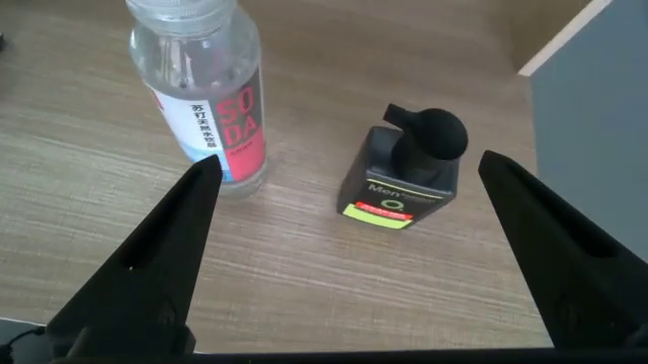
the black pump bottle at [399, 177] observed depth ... 9 inches.
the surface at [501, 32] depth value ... 16 inches.
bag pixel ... Not found.
